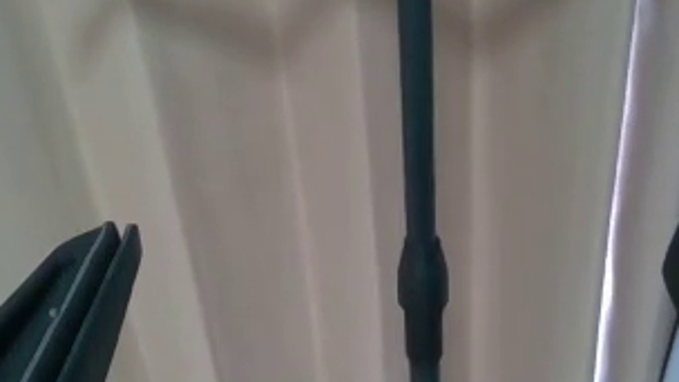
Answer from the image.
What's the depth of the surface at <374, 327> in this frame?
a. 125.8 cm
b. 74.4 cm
b. 74.4 cm
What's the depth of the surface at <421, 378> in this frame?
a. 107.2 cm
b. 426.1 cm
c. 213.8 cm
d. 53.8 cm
d. 53.8 cm
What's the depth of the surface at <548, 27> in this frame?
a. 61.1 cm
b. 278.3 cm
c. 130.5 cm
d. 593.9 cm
a. 61.1 cm
